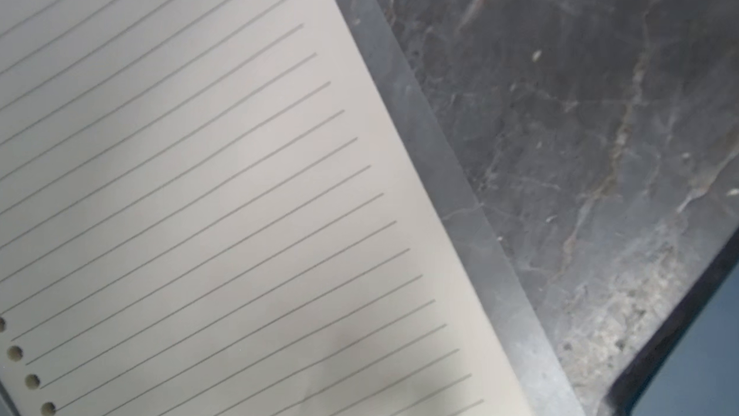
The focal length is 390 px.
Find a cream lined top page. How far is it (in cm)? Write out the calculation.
Pixel: (136, 114)
Opposite edges: (8, 391), (409, 161)
Size in the image = sqrt((409 - 8)^2 + (391 - 161)^2) = 462 px
Actual size ≈ 14.7 cm
Depth = focal length * actual size / size in the image = 390 * 14.7 / 462 = 12.4 cm
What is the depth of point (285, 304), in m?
0.12
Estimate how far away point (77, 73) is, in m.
0.12
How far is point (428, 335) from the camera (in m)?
0.12
